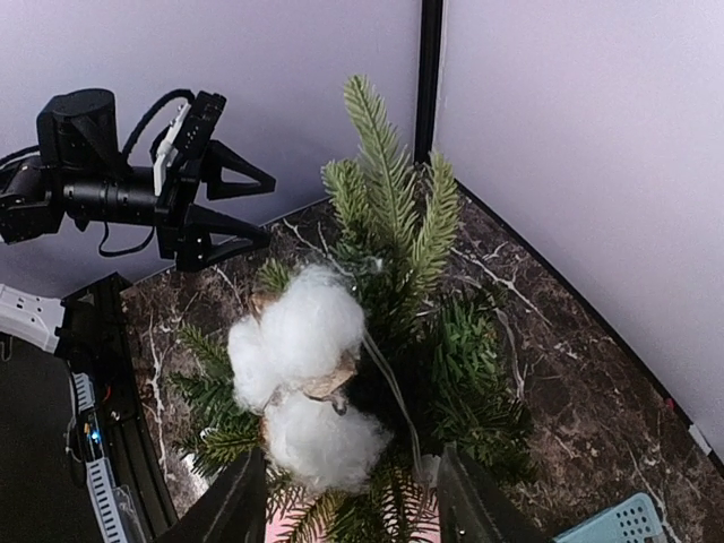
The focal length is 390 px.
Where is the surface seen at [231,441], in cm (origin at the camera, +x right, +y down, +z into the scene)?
(-4.7, 6.6, 13.7)

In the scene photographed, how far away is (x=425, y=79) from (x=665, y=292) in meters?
0.602

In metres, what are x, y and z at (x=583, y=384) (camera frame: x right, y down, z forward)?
(0.350, 0.169, 0.499)

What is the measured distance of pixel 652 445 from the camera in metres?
0.420

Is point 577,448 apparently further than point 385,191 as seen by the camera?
Yes

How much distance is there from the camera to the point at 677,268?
1.371 ft

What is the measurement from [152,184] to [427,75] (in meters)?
0.625

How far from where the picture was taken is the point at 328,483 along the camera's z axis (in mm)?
109

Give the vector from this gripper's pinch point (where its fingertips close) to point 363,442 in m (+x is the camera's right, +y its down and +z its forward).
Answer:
(0.003, 0.001, 0.018)

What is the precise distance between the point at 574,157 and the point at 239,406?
595 mm

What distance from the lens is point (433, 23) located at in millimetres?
628

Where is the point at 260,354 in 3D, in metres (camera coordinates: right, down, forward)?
(-0.031, 0.028, 0.129)

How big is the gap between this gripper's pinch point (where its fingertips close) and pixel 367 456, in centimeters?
2.0

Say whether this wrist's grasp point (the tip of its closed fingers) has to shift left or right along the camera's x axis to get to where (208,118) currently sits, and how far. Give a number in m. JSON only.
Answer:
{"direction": "left", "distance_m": 0.111}

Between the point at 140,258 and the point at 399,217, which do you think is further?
the point at 140,258

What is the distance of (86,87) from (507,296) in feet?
2.415

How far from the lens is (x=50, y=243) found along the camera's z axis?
1.813ft

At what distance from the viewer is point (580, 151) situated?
0.506m

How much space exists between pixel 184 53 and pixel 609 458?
2.802 ft

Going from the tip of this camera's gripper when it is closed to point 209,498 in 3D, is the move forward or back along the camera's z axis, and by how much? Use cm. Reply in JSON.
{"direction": "back", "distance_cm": 2.6}

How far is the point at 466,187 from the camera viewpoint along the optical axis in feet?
2.658

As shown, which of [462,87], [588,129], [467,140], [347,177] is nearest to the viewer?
[347,177]

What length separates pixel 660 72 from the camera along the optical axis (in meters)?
0.330

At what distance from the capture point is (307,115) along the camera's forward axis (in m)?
0.675

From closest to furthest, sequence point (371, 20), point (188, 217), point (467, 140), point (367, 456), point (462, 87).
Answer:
point (367, 456) → point (188, 217) → point (371, 20) → point (462, 87) → point (467, 140)

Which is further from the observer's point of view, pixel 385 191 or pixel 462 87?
pixel 462 87

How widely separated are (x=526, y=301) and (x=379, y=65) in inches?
20.04
